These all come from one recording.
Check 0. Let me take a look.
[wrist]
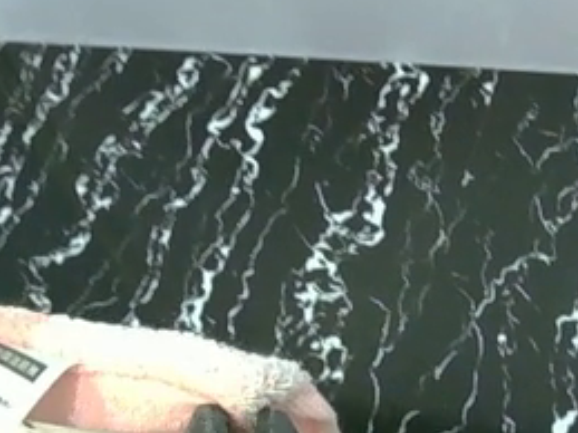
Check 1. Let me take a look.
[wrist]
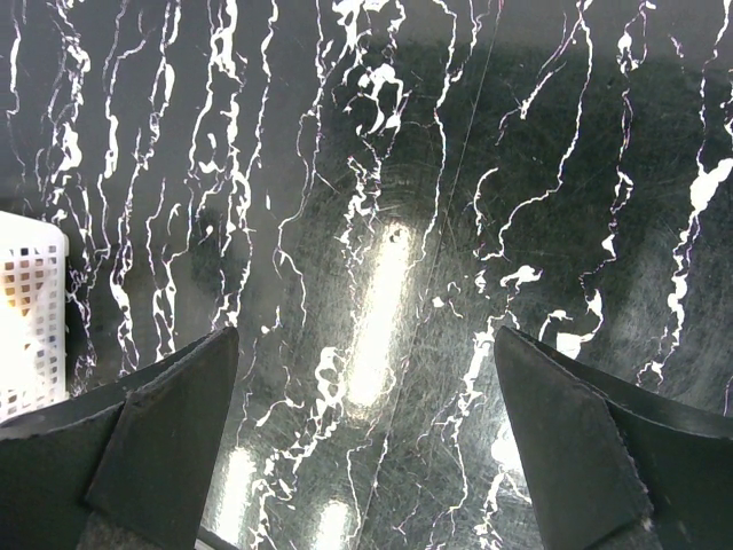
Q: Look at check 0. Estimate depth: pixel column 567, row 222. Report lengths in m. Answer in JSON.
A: {"estimate_m": 0.730}
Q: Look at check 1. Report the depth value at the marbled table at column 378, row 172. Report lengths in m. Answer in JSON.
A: {"estimate_m": 0.292}
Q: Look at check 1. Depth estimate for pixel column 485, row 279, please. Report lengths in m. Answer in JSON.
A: {"estimate_m": 0.272}
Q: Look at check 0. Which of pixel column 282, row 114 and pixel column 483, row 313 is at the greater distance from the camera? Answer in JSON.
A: {"estimate": "pixel column 282, row 114"}
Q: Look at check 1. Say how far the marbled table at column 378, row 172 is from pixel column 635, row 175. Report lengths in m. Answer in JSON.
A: {"estimate_m": 0.147}
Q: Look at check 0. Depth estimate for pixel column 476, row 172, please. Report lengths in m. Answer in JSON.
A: {"estimate_m": 0.783}
